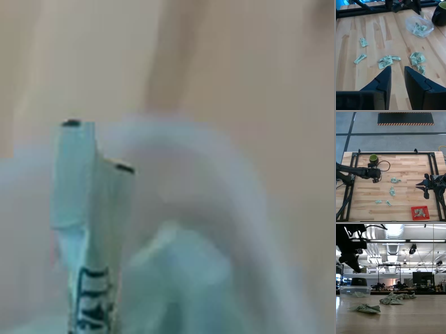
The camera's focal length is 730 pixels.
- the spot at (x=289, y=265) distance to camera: 8.3in.
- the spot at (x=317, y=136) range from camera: 8.5in.
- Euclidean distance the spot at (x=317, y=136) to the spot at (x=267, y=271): 1.6in.
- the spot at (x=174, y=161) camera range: 8.9in.
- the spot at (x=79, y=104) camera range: 9.5in.
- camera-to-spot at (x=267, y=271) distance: 8.4in.
